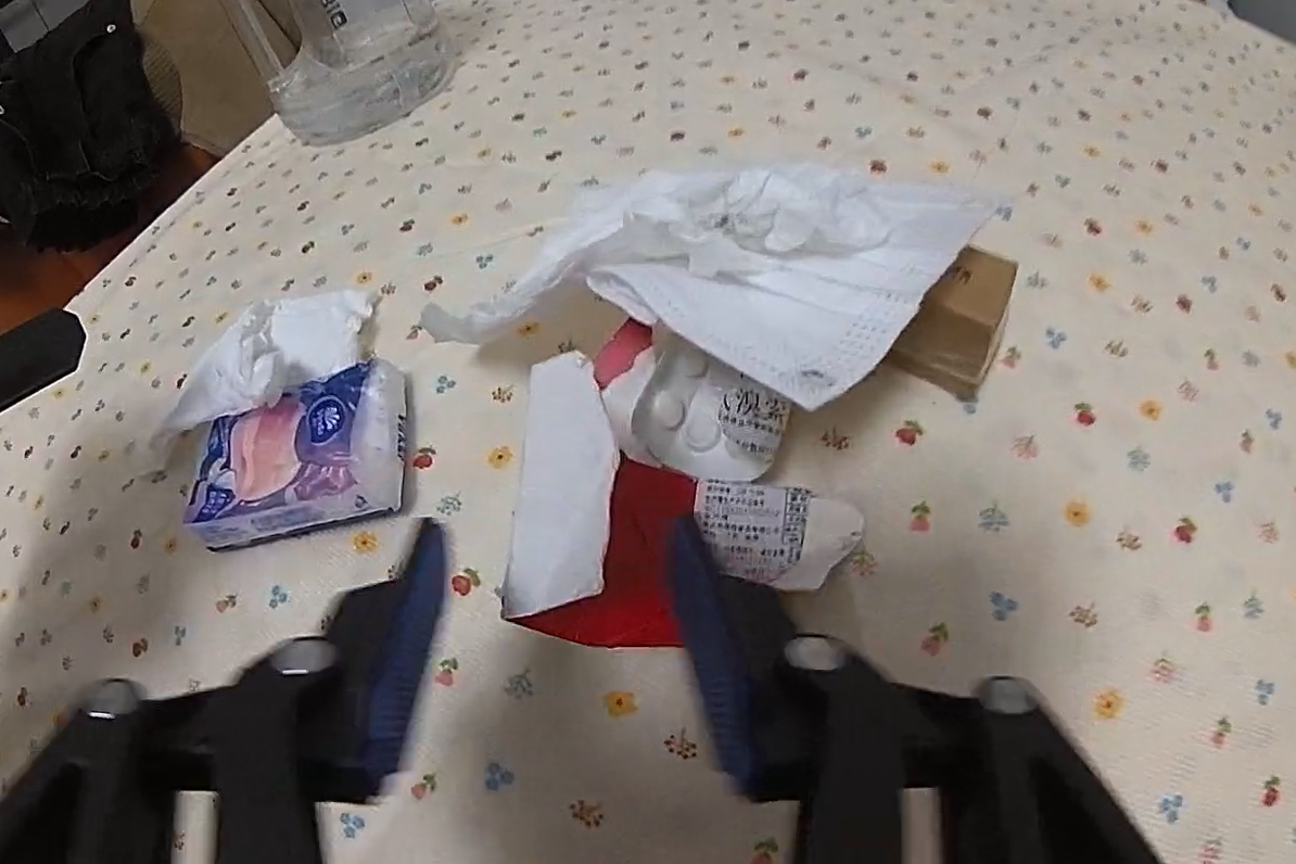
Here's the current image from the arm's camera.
[request] Sorting items by how far they are from the camera, closest first, does the tissue pack come after the torn white paper strip?
[reply] Yes
[request] Sweeping a vertical line from the image's left edge toward its right, would it reach the torn white paper strip before the crumpled printed packet seen at (767, 531)?
[reply] Yes
[request] For someone standing opposite the camera and facing it, is the tissue pack to their left or right of the crumpled printed packet seen at (767, 531)?
[reply] Right
[request] If the tissue pack is to end up where the torn white paper strip is now, must it go left or right in the camera view?
[reply] Right
[request] A helper must lay a rope straight from the camera to one object. Which requires the shortest rope, the torn white paper strip or the tissue pack?
[reply] The torn white paper strip
